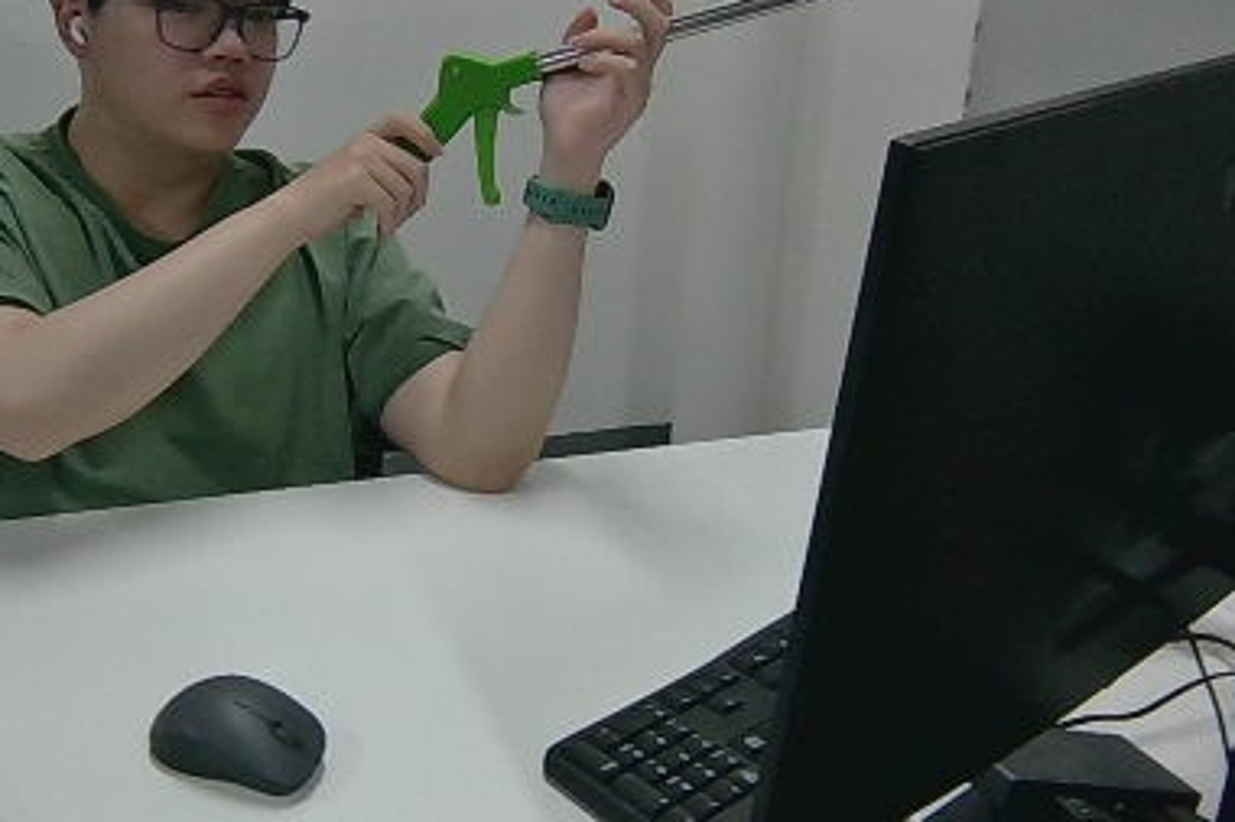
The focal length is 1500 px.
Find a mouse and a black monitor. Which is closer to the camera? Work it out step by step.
Mouse: pixel (242, 729), depth: about 86.7 cm
Black monitor: pixel (1100, 401), depth: about 61.3 cm
Depths: 61.3 < 86.7
Closer to the camera: black monitor
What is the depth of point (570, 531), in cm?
113.6
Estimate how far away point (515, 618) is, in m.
1.024
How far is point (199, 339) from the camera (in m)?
1.063
